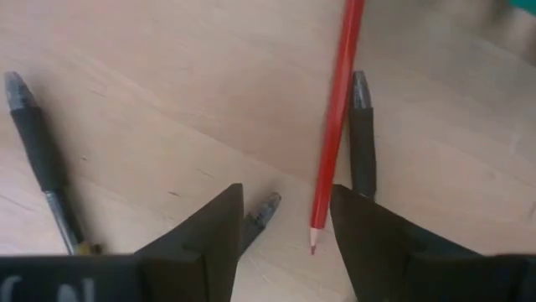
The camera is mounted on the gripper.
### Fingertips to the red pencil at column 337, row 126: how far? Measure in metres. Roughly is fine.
0.04

